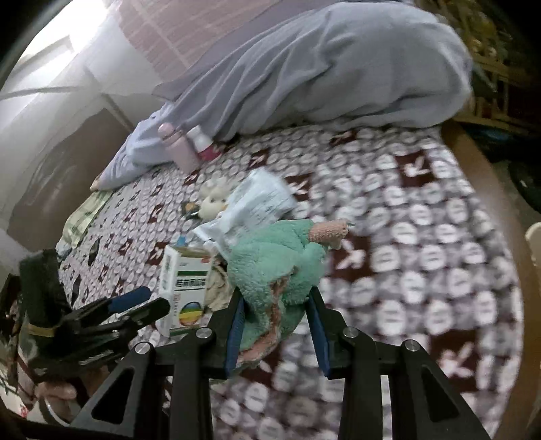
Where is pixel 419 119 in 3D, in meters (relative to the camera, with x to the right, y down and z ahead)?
(0.207, -0.170, 0.203)

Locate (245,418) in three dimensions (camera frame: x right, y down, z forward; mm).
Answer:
(-25, 165, 140)

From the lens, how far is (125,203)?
71.0 cm

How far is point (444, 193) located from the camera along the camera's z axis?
16.8cm

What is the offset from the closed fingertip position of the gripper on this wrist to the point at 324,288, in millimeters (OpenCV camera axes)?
(46, 7, 51)

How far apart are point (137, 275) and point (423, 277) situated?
0.479m

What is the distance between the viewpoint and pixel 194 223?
389 millimetres

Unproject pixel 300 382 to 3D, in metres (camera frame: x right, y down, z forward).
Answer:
(0.023, 0.118, 0.143)

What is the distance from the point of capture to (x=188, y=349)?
0.214 feet

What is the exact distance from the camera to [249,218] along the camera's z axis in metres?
0.255

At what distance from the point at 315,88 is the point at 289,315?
12.44 inches

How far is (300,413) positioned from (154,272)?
13.80 inches

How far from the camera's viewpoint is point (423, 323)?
12.5 cm

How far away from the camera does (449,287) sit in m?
0.126

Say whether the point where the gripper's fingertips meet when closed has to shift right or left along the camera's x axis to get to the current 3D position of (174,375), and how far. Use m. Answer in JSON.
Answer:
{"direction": "left", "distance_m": 0.032}

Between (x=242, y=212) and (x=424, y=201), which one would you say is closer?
(x=424, y=201)

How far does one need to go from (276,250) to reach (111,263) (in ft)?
1.982

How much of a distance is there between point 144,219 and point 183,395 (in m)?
0.583

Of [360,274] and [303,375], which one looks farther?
[360,274]

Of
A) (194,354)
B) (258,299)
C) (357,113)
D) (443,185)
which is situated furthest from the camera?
(357,113)

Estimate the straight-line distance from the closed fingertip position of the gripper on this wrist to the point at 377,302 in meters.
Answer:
0.087

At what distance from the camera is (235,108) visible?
36.5 centimetres

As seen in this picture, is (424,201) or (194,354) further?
(424,201)

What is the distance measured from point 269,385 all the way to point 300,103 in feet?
1.328

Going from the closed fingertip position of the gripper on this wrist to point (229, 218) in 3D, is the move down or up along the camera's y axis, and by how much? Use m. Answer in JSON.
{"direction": "up", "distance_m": 0.063}

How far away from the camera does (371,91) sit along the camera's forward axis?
8.26 inches

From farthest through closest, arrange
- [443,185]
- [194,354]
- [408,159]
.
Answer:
[408,159] → [443,185] → [194,354]
